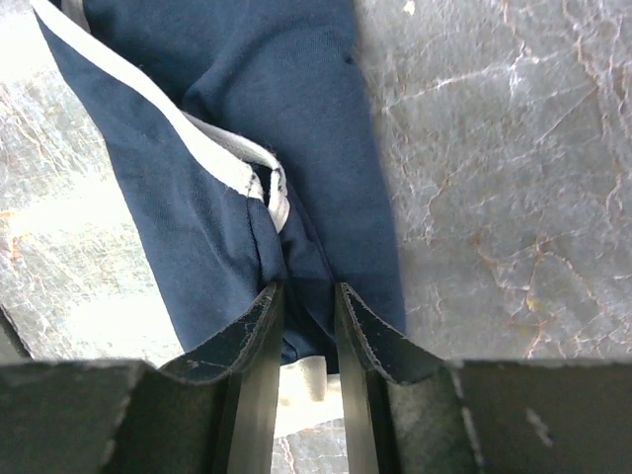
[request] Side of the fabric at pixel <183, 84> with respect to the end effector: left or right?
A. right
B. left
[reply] B
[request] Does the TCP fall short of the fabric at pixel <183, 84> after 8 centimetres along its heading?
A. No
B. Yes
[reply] A
